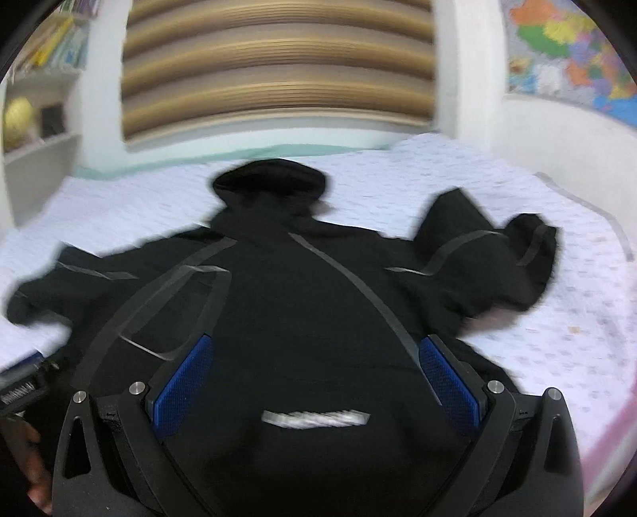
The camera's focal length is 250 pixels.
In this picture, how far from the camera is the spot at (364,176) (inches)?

The spot at (364,176) sits about 33.4 inches away.

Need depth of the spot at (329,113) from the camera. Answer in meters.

Around 0.871 meters.

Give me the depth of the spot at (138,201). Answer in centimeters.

The camera is 72.2 centimeters from the spot at (138,201).

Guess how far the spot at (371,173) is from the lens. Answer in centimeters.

I'd say 85.7 centimeters.

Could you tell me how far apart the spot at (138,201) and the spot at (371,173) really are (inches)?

That's roughly 35.4 inches.

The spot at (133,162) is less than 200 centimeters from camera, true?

Yep

